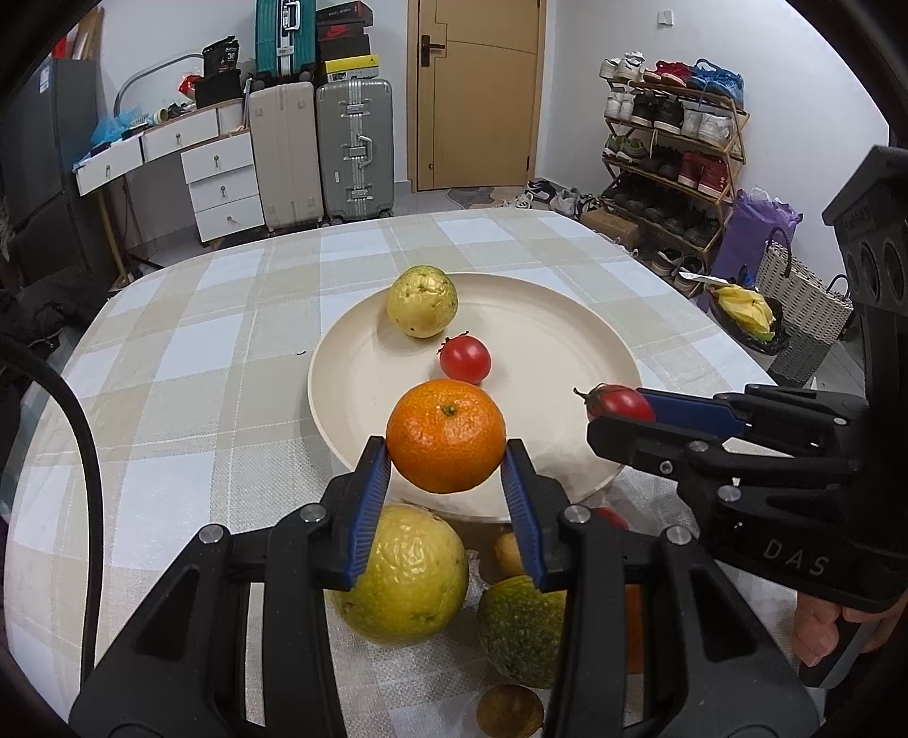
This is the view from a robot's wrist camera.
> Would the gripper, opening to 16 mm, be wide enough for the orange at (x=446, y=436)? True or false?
False
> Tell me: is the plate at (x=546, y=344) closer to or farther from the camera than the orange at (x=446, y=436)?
Farther
